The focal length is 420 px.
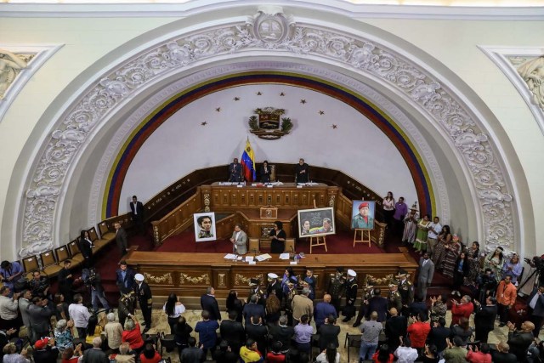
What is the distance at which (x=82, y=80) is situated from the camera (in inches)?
337

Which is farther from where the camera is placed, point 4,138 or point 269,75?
point 269,75

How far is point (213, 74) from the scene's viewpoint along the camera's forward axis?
450 inches

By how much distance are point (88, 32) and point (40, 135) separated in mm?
2377

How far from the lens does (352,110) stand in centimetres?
1292

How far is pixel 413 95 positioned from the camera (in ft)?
29.7

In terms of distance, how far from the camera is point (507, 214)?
30.5ft

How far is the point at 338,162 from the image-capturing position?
45.0ft

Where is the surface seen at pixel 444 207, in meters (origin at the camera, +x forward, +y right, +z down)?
(11.62, 4.79, 0.71)

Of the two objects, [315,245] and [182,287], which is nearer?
[182,287]

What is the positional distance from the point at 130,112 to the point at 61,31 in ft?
11.7

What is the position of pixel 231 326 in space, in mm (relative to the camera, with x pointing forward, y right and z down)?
(6613, -640, 2291)

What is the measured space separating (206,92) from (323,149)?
4.19 meters

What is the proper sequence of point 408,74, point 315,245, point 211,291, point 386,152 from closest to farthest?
point 211,291
point 408,74
point 315,245
point 386,152

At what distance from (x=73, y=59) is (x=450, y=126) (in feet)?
26.2

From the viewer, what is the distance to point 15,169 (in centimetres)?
859

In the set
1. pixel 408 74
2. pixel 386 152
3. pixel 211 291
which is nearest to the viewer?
pixel 211 291

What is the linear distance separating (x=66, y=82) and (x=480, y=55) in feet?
27.2

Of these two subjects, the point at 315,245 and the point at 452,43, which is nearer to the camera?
the point at 452,43

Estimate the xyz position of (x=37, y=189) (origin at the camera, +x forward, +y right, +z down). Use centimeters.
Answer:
(909, -510, 17)

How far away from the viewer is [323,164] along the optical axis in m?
13.9

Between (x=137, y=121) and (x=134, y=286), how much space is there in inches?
219

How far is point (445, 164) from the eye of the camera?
1113cm
